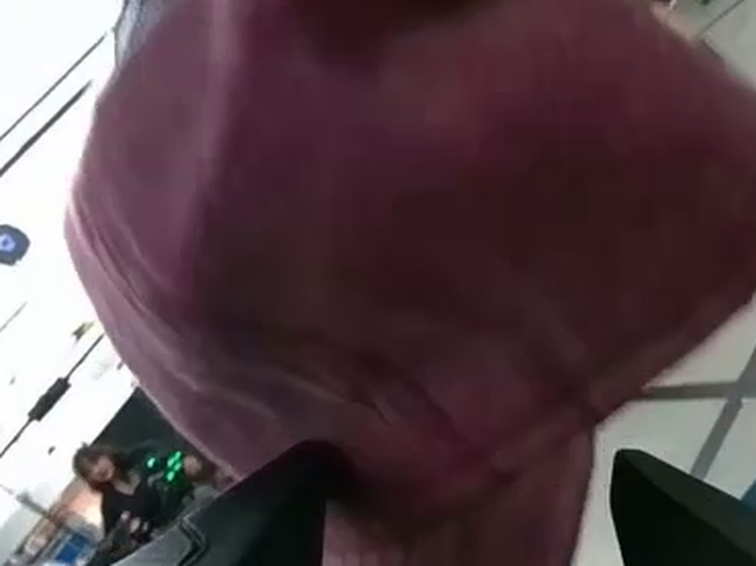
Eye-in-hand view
Prompt: Which horizontal and vertical shift centers the end effector on the maroon hat? Tell me briefly.
Response: Approximately 0.9 cm left and 4.6 cm up.

